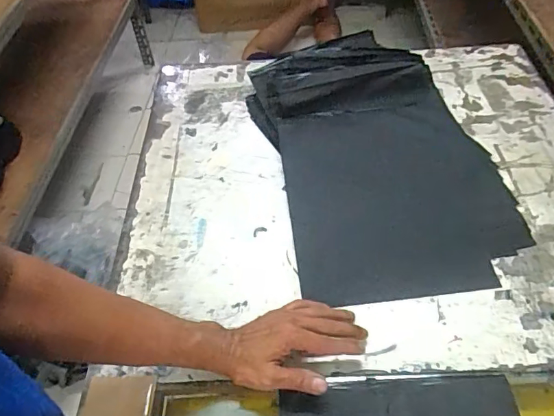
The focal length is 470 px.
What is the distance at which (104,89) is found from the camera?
2016 millimetres

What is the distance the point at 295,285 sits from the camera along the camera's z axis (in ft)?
1.97

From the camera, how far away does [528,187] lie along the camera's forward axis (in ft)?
2.22

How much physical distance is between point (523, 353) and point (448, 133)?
36.0cm

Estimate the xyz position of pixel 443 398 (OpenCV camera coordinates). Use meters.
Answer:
(0.178, 0.203, 0.498)

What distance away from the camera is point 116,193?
175.3 cm

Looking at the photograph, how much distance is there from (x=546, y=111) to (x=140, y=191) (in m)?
0.67

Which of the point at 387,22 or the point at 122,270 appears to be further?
the point at 387,22

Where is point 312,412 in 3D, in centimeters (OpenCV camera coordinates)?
(3.8, 21.5, 49.1)

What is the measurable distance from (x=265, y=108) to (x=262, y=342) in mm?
439

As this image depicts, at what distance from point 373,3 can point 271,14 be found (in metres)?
0.58

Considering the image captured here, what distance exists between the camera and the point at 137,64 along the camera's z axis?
94.40 inches

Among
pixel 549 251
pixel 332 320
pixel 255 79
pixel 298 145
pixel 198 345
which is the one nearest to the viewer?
pixel 198 345

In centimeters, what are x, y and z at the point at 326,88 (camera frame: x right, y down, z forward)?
(8.2, -19.8, 77.3)

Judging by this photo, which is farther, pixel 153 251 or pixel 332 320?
pixel 153 251

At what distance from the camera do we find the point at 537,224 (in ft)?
2.09

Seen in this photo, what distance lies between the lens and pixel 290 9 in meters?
2.18

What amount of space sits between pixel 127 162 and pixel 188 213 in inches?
50.40

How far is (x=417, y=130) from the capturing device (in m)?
0.74

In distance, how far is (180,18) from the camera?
238.5cm

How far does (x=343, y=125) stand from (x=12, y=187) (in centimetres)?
107.1

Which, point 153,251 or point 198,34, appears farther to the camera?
point 198,34

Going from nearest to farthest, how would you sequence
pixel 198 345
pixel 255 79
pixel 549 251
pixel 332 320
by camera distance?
1. pixel 198 345
2. pixel 332 320
3. pixel 549 251
4. pixel 255 79
